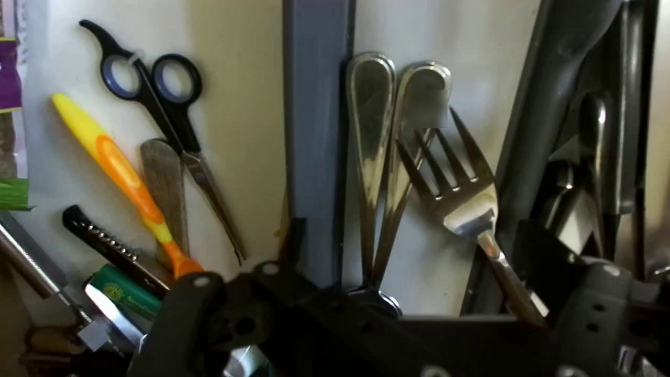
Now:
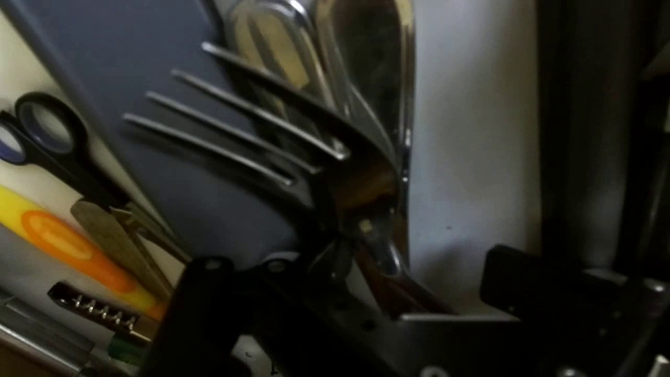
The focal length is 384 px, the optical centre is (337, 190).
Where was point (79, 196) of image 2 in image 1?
[160, 136]
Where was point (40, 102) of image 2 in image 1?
[183, 63]
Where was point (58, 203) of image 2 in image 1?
[128, 137]
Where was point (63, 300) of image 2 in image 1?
[74, 222]
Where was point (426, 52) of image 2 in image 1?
[451, 115]
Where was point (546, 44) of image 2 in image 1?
[509, 130]
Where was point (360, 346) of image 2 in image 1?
on the gripper
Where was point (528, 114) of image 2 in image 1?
[490, 163]
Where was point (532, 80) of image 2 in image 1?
[497, 146]
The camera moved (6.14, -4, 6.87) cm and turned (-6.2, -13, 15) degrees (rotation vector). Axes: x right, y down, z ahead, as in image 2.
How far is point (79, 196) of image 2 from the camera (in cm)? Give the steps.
In image 1: (160, 136)
Lens distortion: small
Without the rotation = (160, 136) rotated by (6.2, 13, -15) degrees = (242, 133)
Disparity in x = 242 - 79 = 163 px
Pixels from centre = 242 - 337 = -95 px
Depth = (focal length × move right - pixels from centre × move ahead) / disparity = (384 × 6.14 - (-95) × 6.87) / 163 = (2357.76 - (-652.65)) / 163 = 3010.41 / 163 = 18.5 cm
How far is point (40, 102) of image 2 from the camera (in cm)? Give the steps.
In image 1: (183, 63)
Lens distortion: small
Without the rotation = (183, 63) rotated by (6.2, 13, -15) degrees = (242, 59)
Disparity in x = 242 - 40 = 202 px
Pixels from centre = 242 - 337 = -95 px
Depth = (focal length × move right - pixels from centre × move ahead) / disparity = (384 × 6.14 - (-95) × 6.87) / 202 = (2357.76 - (-652.65)) / 202 = 3010.41 / 202 = 14.9 cm
